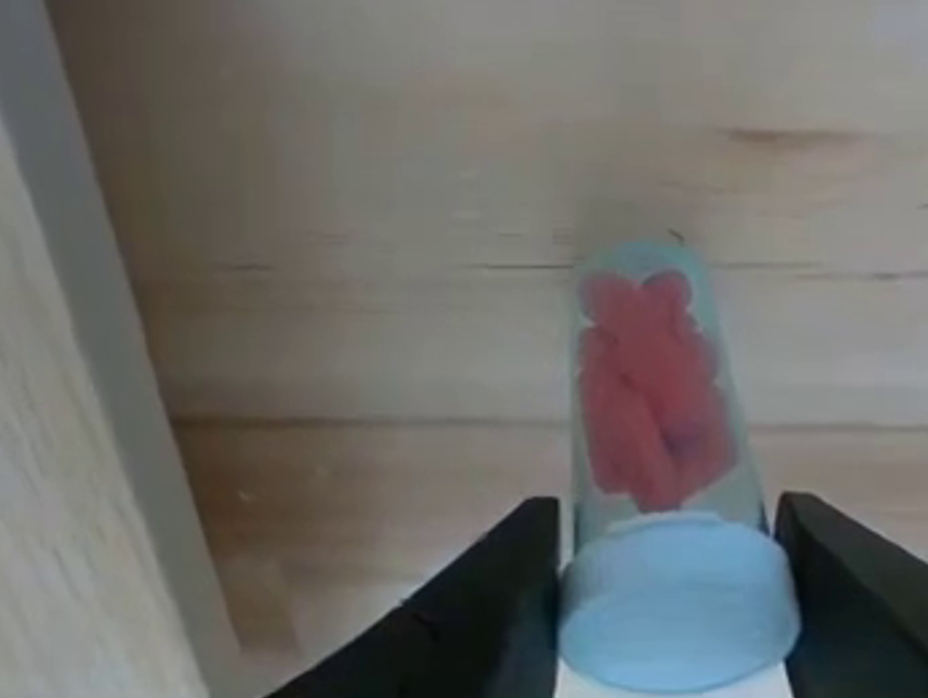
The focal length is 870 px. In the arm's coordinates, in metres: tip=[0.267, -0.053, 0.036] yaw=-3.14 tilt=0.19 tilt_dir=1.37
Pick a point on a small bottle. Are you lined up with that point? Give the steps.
Small bottle: pixel (677, 583)
Going straight down, the gripper lands at: (666, 535)
Gap right in the image ≈ 0.000 m
Gap up in the image ≈ 0.010 m (measured in the arm's xy plane; from this camera angle, the point appears below the landing spot)
Image right, in the arm's axes = (cos(yaw), sin(yaw)) = (cos(-3.14), sin(-3.14)) = (-1.000, -0.002)
Image up, in the arm's axes = (-sin(yaw), cos(yaw)) = (0.002, -1.000)
Move = gap right × image right + gap up × image up = 0.000 × (-1.000, -0.002) + 0.010 × (0.002, -1.000) = (0.000, -0.010) m
Goal = tip + move = (0.267, -0.053) + (0.000, -0.010) = (0.267, -0.063) m
Length of the move = √(0.000² + (-0.010)²) = 0.010 m
Lined up (within 0.02 m)? 0.010 < 0.02, so yes
